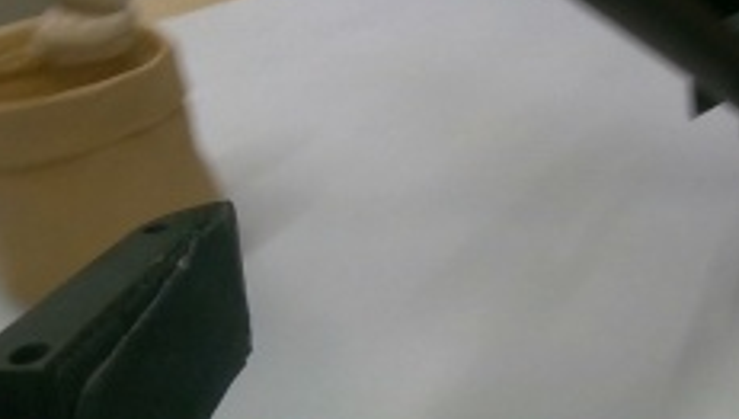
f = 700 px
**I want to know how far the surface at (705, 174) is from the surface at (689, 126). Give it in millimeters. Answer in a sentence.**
In the real scene, the surface at (705, 174) and the surface at (689, 126) are separated by 52 millimetres, point to point.

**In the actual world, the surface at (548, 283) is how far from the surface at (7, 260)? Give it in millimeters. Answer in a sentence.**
The straight-line distance between the surface at (548, 283) and the surface at (7, 260) is 181 millimetres.

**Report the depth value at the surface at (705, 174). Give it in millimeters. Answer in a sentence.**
The range from the camera to the surface at (705, 174) is 325 millimetres.

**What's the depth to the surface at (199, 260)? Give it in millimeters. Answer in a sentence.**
In camera coordinates, the surface at (199, 260) has a depth of 85 millimetres.

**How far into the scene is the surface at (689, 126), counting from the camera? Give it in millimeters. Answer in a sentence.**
The camera is separated from the surface at (689, 126) by 367 millimetres.

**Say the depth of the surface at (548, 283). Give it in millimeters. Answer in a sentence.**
The range from the camera to the surface at (548, 283) is 262 millimetres.

